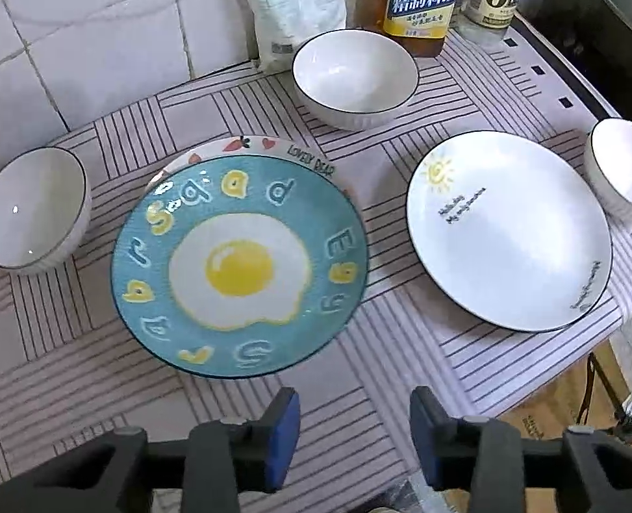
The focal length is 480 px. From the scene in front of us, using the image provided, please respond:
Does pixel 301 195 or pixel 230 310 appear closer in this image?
pixel 230 310

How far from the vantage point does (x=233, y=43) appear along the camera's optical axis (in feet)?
1.618

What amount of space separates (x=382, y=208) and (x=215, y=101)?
20.8 cm

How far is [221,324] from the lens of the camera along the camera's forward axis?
1.171 feet

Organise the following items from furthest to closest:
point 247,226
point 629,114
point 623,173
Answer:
point 629,114, point 623,173, point 247,226

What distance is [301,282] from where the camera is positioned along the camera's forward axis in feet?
1.241

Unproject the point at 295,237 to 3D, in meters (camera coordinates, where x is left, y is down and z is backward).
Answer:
(0.017, -0.015, -0.401)

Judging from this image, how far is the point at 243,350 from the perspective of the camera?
0.340 m

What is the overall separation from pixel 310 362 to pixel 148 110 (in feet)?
1.011

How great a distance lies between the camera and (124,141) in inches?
18.10

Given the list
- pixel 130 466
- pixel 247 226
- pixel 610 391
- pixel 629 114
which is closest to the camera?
pixel 130 466

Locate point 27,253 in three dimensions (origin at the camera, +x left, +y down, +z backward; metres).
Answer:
(0.269, -0.006, -0.397)

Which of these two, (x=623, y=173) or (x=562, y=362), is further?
(x=623, y=173)

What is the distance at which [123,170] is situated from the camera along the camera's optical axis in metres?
0.447

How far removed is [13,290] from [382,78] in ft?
1.360

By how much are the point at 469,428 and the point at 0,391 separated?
41.3 centimetres

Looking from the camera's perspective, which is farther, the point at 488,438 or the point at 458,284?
the point at 458,284

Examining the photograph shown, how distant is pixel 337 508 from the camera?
1.065 ft

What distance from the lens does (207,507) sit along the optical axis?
6.8cm

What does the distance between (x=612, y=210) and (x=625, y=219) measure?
1.7 centimetres

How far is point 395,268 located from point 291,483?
0.195 metres

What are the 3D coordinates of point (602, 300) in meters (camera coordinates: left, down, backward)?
(-0.269, 0.038, -0.403)

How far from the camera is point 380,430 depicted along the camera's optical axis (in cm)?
35.2
